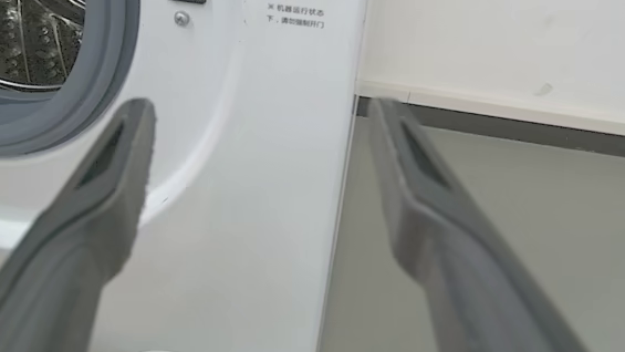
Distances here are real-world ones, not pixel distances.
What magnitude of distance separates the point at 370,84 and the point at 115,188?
0.919 m

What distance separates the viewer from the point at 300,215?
0.359 meters

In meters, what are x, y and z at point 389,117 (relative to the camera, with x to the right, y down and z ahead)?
(0.014, -0.011, 0.105)

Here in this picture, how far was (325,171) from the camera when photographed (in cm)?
33.0

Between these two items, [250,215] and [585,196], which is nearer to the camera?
[250,215]

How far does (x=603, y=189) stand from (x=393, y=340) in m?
0.463

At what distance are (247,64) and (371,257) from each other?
0.538 meters

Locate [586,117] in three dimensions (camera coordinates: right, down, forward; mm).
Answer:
(450, -99, 937)

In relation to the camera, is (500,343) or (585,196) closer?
(500,343)

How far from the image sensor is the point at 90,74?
331 mm

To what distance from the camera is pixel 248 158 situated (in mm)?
333

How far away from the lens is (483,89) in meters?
0.949

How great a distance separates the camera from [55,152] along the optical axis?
0.392m

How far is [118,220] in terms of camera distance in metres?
0.085

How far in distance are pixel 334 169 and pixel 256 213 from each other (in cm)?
6.9

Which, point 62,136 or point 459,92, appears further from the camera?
point 459,92

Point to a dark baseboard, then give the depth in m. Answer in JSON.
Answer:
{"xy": [600, 142], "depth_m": 0.967}

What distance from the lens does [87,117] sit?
359mm
